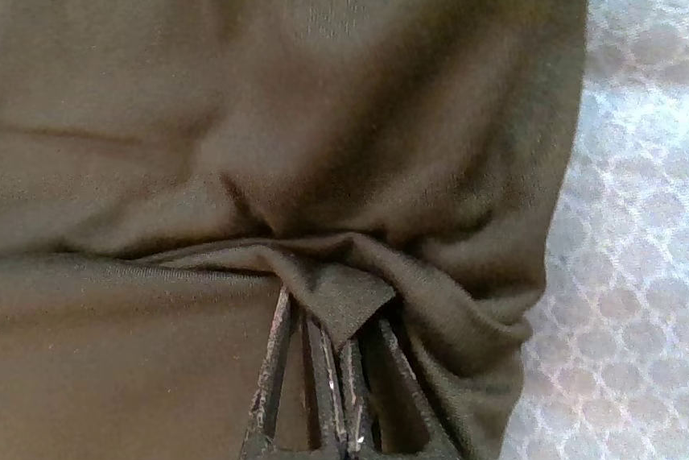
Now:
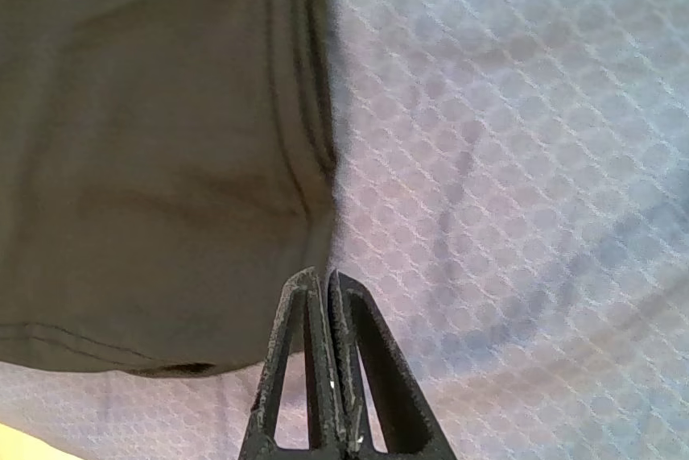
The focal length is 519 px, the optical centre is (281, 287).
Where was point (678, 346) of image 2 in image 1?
out of view
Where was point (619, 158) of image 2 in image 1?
out of view
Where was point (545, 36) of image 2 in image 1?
out of view
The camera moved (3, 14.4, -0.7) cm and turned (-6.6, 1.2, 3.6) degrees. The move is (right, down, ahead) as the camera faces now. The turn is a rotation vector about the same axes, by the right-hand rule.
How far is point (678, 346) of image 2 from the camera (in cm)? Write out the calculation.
Match in image 1: out of view, so can't triangulate
Estimated depth ≈ 14.2 cm
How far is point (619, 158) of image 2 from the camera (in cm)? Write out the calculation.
Match in image 1: out of view, so can't triangulate
Estimated depth ≈ 13.2 cm
